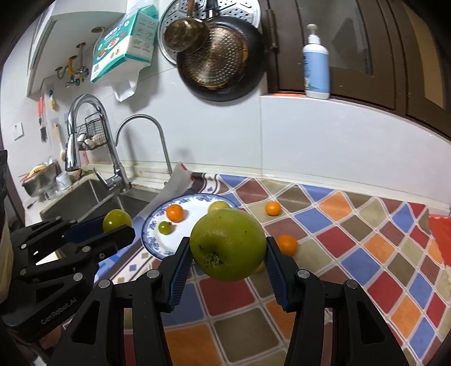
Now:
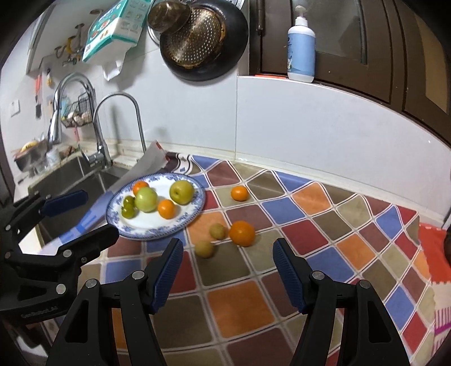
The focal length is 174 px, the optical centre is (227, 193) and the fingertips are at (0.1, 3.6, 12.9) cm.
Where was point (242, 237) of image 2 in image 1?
[288, 248]
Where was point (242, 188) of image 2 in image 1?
[274, 203]
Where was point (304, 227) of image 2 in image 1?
[334, 233]
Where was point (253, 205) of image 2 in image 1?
[287, 219]
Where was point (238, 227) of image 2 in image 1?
[283, 241]
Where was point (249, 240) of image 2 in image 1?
[294, 250]
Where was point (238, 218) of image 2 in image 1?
[277, 232]
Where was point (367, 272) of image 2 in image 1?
[391, 264]
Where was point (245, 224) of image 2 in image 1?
[288, 237]
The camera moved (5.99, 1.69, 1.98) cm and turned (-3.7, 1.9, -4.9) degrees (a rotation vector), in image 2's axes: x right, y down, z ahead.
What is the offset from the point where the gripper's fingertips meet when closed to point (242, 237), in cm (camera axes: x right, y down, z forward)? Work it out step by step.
Same point in image 1: (288, 248)
Lens distortion: too large to triangulate
Depth ≈ 24.7 cm
Right of the camera = (x - centre x) * depth / focal length = (242 - 227) * 24.7 / 174 = 2.1 cm
Down from the camera = (y - centre y) * depth / focal length = (237 - 193) * 24.7 / 174 = 6.2 cm
From the fingertips = (right, down, depth) - fingertips = (2.1, 6.2, 24.7) - (0.1, 3.6, 12.9) = (2.0, 2.6, 11.8) cm
Would closing now pinch that exact spot? no
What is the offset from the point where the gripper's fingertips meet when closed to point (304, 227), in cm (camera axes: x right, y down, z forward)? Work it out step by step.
Same point in image 1: (334, 233)
Lens distortion: too large to triangulate
Depth ≈ 29.5 cm
Right of the camera ≈ 14.0 cm
Down from the camera ≈ 6.3 cm
From the fingertips = (right, down, depth) - fingertips = (14.0, 6.3, 29.5) - (0.1, 3.6, 12.9) = (13.9, 2.7, 16.6) cm
Would closing now pinch that exact spot? no
